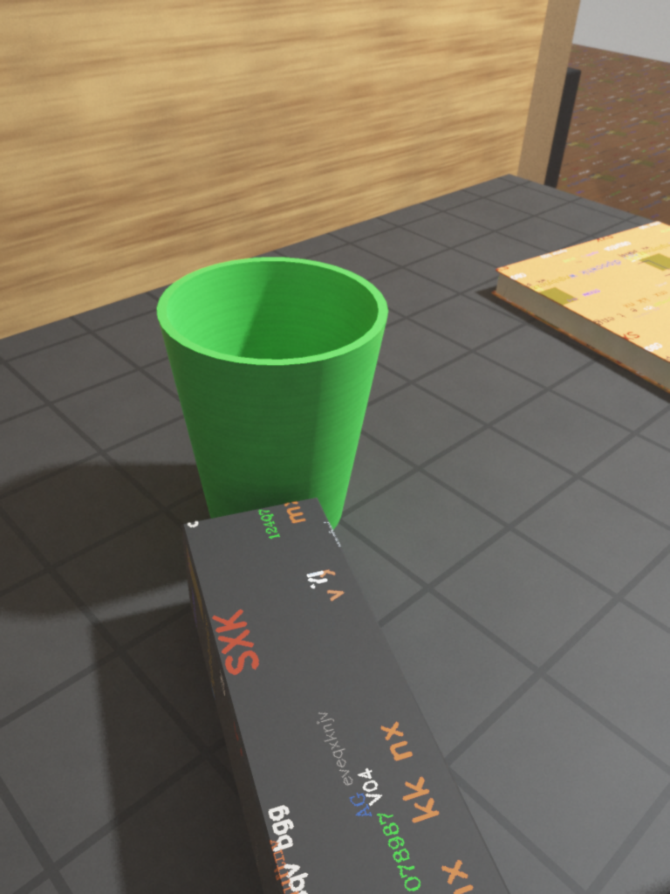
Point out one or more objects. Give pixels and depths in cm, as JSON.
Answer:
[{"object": "cup", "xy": [273, 404], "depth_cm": 23.7}]

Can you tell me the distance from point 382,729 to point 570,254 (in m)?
0.38

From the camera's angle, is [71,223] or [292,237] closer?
[71,223]

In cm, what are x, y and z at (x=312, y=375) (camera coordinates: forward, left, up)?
(23.2, 0.7, 2.1)

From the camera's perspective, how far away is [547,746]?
230mm

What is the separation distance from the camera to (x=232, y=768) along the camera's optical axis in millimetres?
219

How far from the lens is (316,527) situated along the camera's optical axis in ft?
0.81

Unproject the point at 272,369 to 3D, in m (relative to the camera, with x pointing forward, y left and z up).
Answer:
(0.227, 0.018, 0.023)

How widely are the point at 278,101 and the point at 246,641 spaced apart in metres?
0.36

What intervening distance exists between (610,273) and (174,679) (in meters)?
0.35

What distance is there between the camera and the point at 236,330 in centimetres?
29.3

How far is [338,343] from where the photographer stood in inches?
11.41

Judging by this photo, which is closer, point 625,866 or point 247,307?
point 625,866

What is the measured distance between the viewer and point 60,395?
36.7 centimetres

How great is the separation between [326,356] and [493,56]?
0.45m

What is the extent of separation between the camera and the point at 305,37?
449 millimetres

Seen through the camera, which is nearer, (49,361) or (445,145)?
(49,361)

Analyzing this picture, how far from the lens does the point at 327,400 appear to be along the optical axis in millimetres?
243
